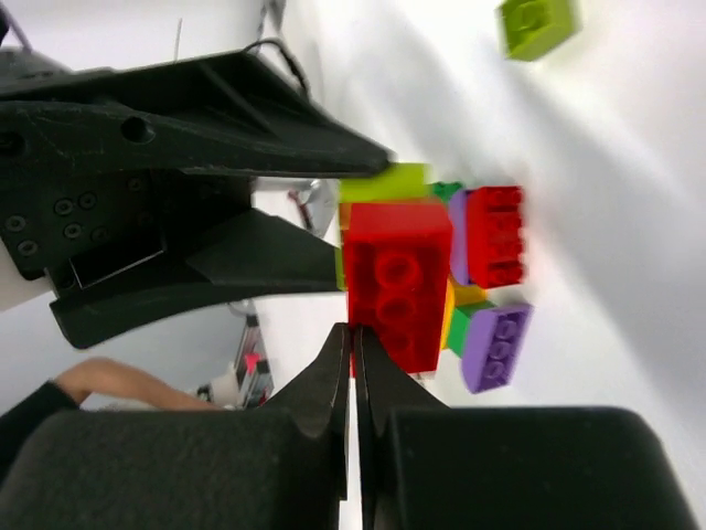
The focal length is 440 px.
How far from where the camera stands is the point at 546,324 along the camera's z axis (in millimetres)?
267

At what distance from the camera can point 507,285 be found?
0.27m

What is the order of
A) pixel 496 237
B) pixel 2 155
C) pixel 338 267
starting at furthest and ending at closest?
pixel 496 237, pixel 338 267, pixel 2 155

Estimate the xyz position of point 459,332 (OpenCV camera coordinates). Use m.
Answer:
(0.067, 0.042, 0.295)

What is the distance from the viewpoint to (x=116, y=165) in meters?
0.14

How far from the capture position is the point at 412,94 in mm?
369

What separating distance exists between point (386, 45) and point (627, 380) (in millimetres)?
336

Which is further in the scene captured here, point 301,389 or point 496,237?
point 496,237

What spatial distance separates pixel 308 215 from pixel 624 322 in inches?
16.55

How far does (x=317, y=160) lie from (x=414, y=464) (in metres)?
0.13

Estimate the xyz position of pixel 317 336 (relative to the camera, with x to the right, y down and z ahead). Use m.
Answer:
(-0.064, 0.095, 0.631)

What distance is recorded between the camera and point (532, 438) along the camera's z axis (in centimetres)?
3.3

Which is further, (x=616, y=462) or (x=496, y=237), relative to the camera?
(x=496, y=237)

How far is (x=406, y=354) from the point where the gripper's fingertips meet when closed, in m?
0.02

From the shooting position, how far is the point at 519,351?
0.948ft

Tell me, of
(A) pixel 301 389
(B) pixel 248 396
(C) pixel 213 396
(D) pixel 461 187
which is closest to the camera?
(A) pixel 301 389

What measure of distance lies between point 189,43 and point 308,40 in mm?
308

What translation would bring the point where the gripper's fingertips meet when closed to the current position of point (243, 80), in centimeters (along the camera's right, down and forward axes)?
(-4.6, -10.1, 3.1)

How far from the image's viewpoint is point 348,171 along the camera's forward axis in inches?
5.90

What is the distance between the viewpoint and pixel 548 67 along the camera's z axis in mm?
247

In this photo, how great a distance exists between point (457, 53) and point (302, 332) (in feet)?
1.59

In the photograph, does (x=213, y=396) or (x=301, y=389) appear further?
(x=213, y=396)

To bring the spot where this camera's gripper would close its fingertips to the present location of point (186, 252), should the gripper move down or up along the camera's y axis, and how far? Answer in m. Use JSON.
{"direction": "up", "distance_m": 0.029}

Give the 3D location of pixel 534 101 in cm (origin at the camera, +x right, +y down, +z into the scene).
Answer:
(10.4, -10.1, 25.8)

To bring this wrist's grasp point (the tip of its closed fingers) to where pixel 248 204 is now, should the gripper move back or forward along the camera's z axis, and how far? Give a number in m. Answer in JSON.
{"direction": "forward", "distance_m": 0.070}

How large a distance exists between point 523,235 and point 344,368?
0.21 m

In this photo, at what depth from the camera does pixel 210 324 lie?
1.65m
